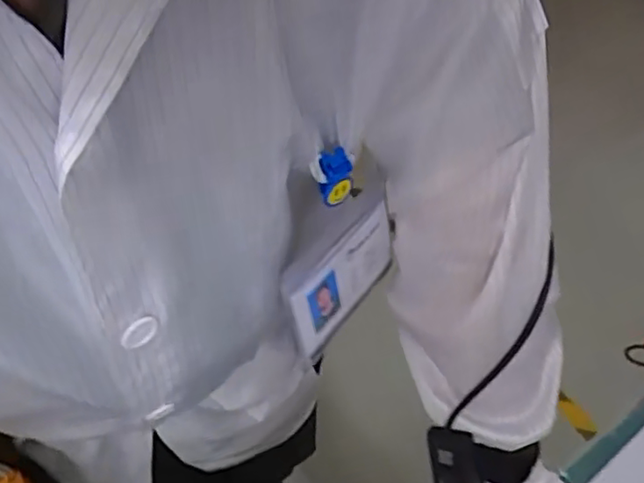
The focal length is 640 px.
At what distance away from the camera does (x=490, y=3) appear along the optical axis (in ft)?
0.947

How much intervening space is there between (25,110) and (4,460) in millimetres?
432

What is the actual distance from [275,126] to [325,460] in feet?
3.923

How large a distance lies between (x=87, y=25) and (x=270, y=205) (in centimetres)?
13.8

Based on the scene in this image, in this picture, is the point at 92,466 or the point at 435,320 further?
the point at 92,466

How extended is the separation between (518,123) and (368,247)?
0.114m

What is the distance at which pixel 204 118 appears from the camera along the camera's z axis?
0.854 feet

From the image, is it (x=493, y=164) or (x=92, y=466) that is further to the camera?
(x=92, y=466)

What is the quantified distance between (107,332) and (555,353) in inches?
12.75

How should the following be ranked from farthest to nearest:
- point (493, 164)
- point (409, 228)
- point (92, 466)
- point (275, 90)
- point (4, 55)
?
point (92, 466), point (409, 228), point (493, 164), point (275, 90), point (4, 55)

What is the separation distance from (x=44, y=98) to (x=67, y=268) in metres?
0.080

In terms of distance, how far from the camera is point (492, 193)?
0.358 meters

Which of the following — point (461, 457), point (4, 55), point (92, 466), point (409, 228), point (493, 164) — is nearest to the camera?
point (4, 55)

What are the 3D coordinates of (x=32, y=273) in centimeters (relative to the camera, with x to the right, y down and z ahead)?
(-11.7, 1.3, 25.6)

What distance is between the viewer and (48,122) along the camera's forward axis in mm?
213

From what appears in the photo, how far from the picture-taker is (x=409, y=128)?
12.43 inches

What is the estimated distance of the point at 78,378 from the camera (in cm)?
32.5

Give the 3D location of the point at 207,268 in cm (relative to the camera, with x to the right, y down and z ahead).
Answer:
(-5.9, 1.4, 32.9)

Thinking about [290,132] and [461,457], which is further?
[461,457]

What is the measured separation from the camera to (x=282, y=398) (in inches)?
24.79

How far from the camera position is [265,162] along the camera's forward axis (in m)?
0.288

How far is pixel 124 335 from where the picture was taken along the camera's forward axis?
0.315m

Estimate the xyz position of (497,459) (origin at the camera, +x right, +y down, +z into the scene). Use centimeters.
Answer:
(13.1, 16.3, 47.5)
